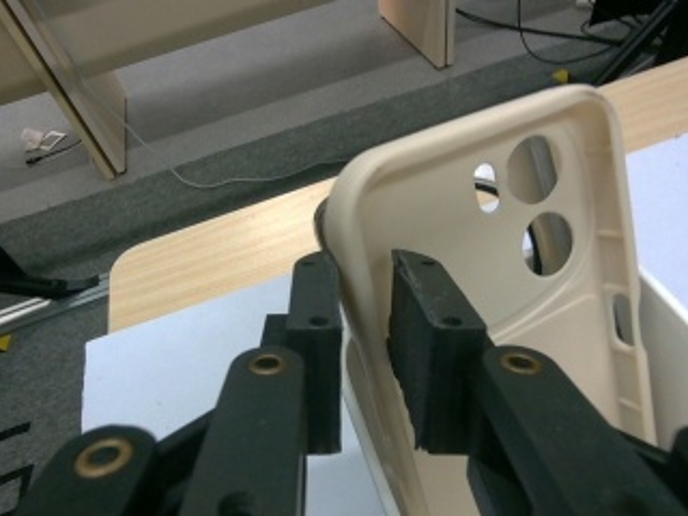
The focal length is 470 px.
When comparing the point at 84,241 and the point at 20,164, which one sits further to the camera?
the point at 20,164

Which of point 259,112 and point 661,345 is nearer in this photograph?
point 661,345

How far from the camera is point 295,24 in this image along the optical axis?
83.53 inches

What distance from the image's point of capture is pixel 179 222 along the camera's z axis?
137.1 centimetres

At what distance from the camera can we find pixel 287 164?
146.5 cm

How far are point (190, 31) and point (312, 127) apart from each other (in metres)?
0.470

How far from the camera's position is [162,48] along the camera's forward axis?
1.345 metres

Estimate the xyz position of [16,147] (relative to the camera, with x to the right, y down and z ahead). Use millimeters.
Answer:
(-1312, -443, 1803)

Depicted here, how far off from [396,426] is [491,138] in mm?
65

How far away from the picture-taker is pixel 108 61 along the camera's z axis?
4.318ft

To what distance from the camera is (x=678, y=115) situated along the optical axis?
360mm

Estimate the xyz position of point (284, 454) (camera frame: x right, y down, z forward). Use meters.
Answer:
(-0.007, 0.022, 0.052)

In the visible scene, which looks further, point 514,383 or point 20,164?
point 20,164

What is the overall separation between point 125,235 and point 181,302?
1195 mm

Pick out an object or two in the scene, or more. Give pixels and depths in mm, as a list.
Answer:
- case [517,312]: 119 mm

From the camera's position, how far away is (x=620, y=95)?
15.20 inches

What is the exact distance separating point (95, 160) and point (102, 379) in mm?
1464

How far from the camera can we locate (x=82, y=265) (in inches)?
51.76
